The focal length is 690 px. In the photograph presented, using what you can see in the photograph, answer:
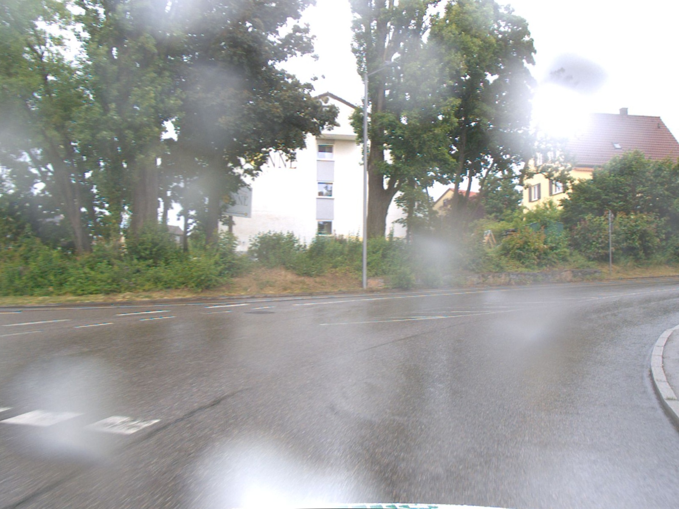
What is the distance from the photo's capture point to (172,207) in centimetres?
3185

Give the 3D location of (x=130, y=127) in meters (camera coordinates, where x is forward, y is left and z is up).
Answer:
(22.08, 6.71, 3.87)

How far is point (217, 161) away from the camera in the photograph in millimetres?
26726

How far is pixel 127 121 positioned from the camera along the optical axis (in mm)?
22064

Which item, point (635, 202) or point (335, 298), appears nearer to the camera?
point (335, 298)

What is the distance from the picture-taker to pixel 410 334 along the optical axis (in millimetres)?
12571

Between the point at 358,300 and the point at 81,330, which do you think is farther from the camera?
the point at 358,300

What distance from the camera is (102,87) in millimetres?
21037

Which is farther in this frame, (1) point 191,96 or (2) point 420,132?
(2) point 420,132

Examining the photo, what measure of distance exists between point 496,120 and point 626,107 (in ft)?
97.5

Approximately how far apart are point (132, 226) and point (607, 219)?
23791 mm

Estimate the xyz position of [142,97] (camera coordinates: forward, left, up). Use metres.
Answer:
(21.37, 6.12, 4.66)

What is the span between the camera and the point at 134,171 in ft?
73.7

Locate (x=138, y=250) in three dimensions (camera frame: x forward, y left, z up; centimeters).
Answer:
(2309, 674, 14)

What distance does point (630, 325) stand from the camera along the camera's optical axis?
1371cm

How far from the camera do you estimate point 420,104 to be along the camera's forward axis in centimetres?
2891

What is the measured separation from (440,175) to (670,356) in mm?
23897

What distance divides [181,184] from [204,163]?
5.09 metres

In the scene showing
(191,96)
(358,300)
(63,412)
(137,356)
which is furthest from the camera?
(191,96)

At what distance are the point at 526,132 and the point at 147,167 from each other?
20717 mm

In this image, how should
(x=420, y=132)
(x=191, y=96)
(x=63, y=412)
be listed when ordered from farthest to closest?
(x=420, y=132)
(x=191, y=96)
(x=63, y=412)

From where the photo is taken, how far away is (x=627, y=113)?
6100cm

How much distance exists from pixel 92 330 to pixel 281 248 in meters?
14.4
